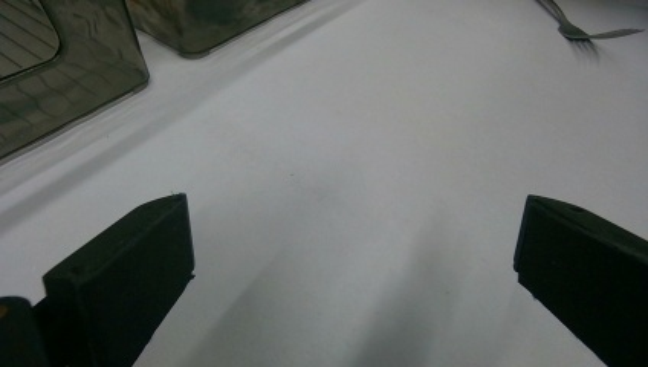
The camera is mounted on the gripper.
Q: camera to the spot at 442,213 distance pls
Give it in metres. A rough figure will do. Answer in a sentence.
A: The distance between the lens and the spot at 442,213 is 0.15 metres.
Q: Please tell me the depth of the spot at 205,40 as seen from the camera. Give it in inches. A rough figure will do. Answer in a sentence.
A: The spot at 205,40 is at a depth of 8 inches.
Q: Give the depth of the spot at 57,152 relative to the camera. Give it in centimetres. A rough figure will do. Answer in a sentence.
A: The camera sees the spot at 57,152 at a depth of 15 centimetres.
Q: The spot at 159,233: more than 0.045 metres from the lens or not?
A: yes
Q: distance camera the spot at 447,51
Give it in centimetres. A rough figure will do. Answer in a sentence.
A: Along the camera's viewing axis, the spot at 447,51 is 24 centimetres out.
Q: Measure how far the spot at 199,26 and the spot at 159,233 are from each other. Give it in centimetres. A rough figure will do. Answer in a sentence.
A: The straight-line distance between the spot at 199,26 and the spot at 159,233 is 16 centimetres.
